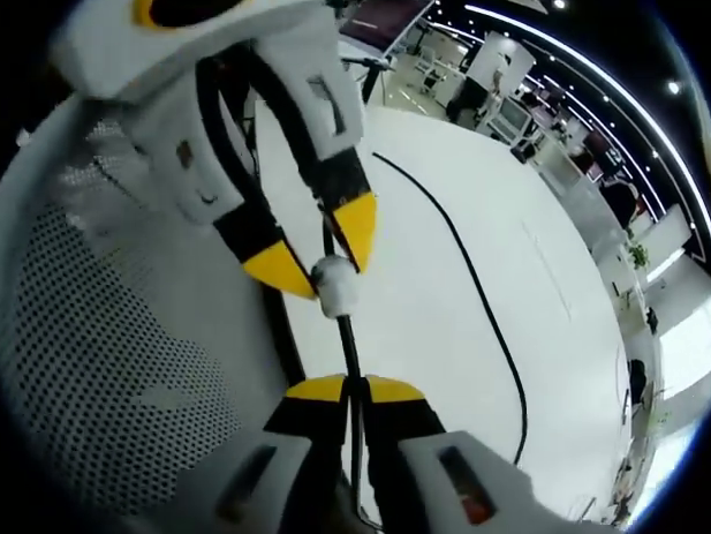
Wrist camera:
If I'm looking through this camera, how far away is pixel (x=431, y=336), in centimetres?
roughly 27.3 centimetres
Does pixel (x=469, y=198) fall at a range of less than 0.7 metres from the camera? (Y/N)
Y
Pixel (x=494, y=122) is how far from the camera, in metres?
roughly 2.382 metres
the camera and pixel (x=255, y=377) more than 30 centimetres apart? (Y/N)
N
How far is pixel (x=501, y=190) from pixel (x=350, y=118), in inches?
roughly 25.4 inches
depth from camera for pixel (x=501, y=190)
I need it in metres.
roughly 0.557 metres
